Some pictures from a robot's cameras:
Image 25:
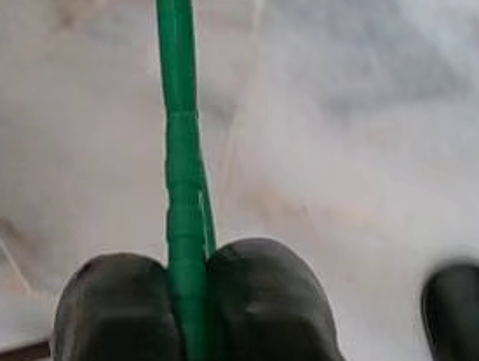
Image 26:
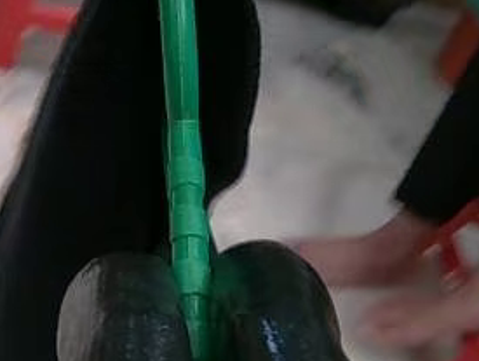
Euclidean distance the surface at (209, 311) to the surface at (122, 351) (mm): 22
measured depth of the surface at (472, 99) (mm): 983
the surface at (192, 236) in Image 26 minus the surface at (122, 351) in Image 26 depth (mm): 31
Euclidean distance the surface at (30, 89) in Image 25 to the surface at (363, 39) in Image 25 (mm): 319
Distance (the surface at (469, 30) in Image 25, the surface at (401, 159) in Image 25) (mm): 119
